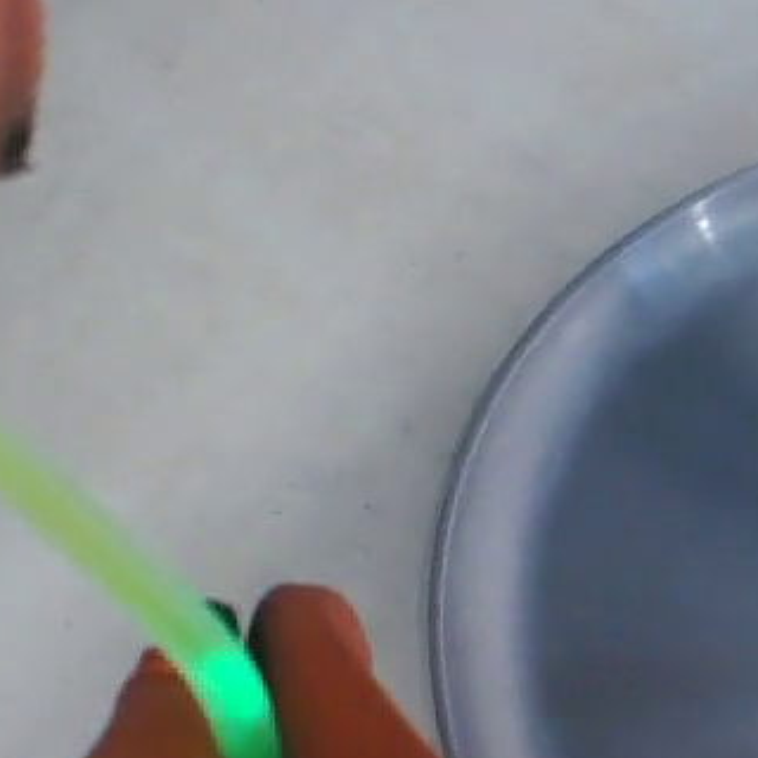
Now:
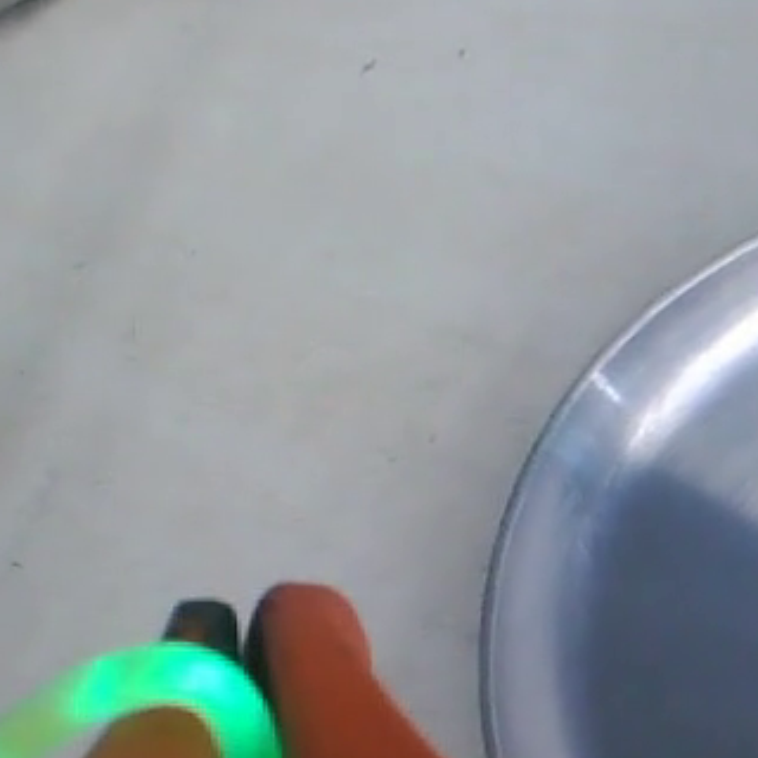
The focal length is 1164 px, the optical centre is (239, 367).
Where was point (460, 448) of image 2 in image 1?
[489, 266]
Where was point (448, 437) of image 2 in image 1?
[480, 251]
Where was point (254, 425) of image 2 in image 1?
[279, 186]
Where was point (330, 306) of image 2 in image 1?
[394, 86]
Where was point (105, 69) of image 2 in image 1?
out of view
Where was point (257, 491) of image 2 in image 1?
[264, 253]
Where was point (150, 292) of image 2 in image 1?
[203, 18]
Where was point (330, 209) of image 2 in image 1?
out of view
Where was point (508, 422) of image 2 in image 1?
[546, 253]
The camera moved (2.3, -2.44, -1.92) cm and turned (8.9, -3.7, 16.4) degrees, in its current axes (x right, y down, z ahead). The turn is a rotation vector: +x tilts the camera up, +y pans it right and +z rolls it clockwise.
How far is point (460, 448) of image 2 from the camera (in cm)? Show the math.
Match in image 1: (489, 266)
Lens distortion: small
Without the rotation = (489, 266) rotated by (-8.9, 3.7, -16.4) degrees = (553, 367)
Shift in x = 553 - 460 = 93 px
Pixels from centre = 553 - 239 = 314 px
Depth = (focal length · move right - pixels from centre · move ahead) / shift = (1164 · 2.3 - 314 · (-1.92)) / 93 = (2677.2 - (-602.88)) / 93 = 3280.08 / 93 = 35.3 cm
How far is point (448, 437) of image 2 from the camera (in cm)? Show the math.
Match in image 1: (480, 251)
Lens distortion: small
Without the rotation = (480, 251) rotated by (-8.9, 3.7, -16.4) degrees = (539, 355)
Shift in x = 539 - 448 = 91 px
Pixels from centre = 539 - 239 = 300 px
Depth = (focal length · move right - pixels from centre · move ahead) / shift = (1164 · 2.3 - 300 · (-1.92)) / 91 = (2677.2 - (-576)) / 91 = 3253.2 / 91 = 35.7 cm
